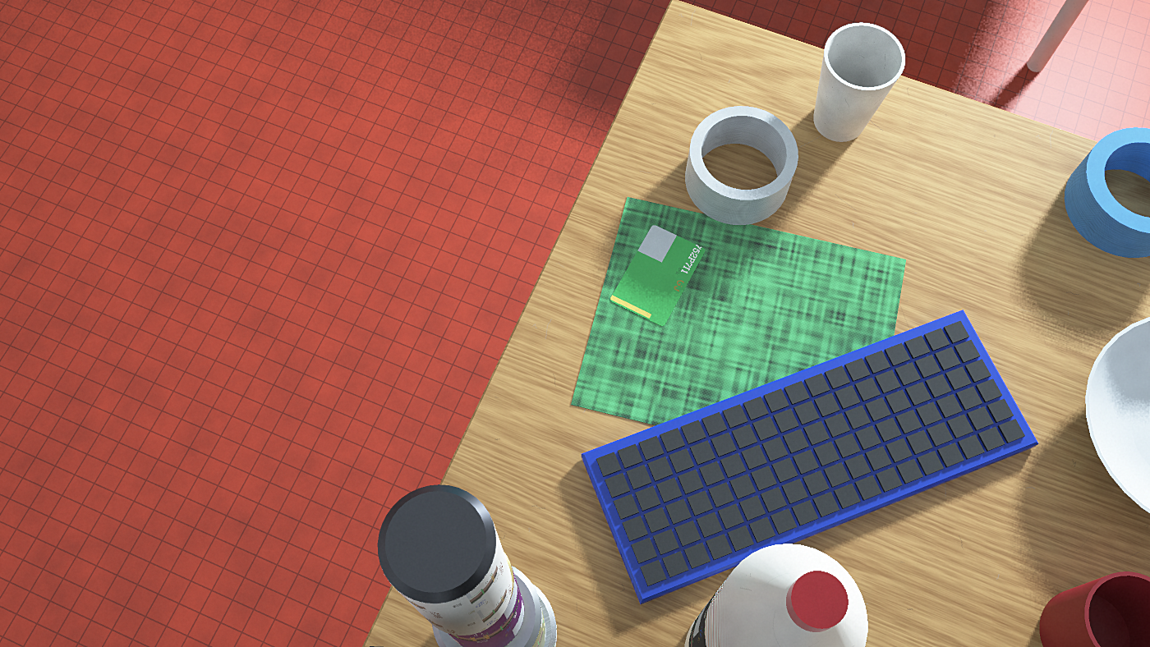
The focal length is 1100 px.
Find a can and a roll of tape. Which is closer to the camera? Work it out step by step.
Can: pixel (446, 558), depth ≈ 48.7 cm
Roll of tape: pixel (752, 135), depth ≈ 102.2 cm
Comparison: 48.7 < 102.2
Answer: can
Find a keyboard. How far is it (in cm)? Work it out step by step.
Position in the image: (804, 454)
Edge pixels: (610, 529), (999, 373)
Size in pixels = sqrt((999 - 610)^2 + (529 - 373)^2) = 419 px
Actual size ≈ 35.8 cm
Distance = focal length * actual size / size in pixels = 1100 * 35.8 / 419 = 94.0 cm
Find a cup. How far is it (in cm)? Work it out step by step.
Position in the image: (858, 66)
Edge pixels: (816, 128), (883, 28)
Size in pixels = sqrt((883 - 816)^2 + (128 - 28)^2) = 120 px
Actual size ≈ 10.8 cm
Distance = focal length * actual size / size in pixels = 1100 * 10.8 / 120 = 99.0 cm
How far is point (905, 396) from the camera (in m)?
0.930
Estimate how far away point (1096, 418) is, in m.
0.915
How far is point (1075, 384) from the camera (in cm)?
95.1
